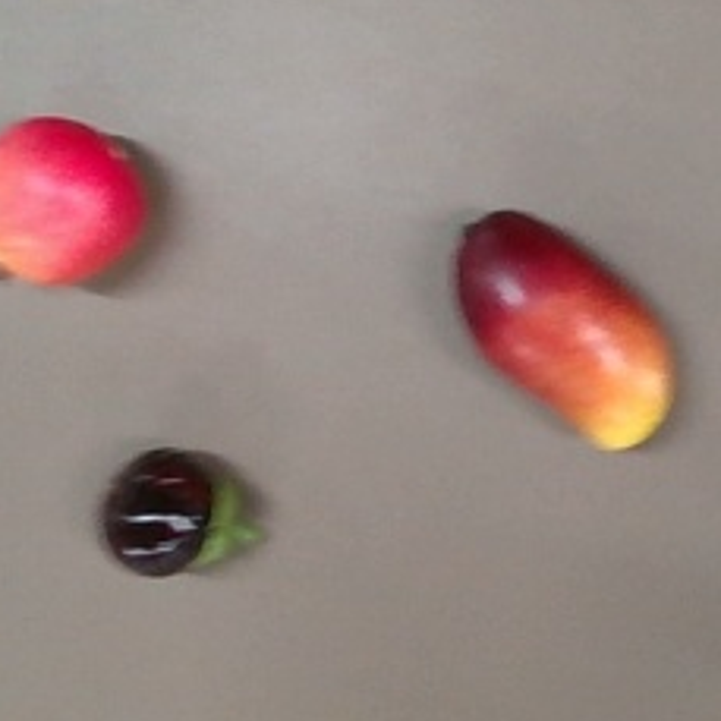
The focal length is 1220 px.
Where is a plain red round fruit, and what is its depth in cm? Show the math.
Pixel: (51, 193)
Opposite edges: (19, 125), (89, 277)
Size in pixels = sqrt((89 - 19)^2 + (277 - 125)^2) = 167 px
Physical size: about 7.6 cm
Distance = focal length * physical size / size in pixels = 1220 * 7.6 / 167 = 55.5 cm
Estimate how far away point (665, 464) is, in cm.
58.5
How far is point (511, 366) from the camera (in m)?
0.547
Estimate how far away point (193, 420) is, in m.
0.619
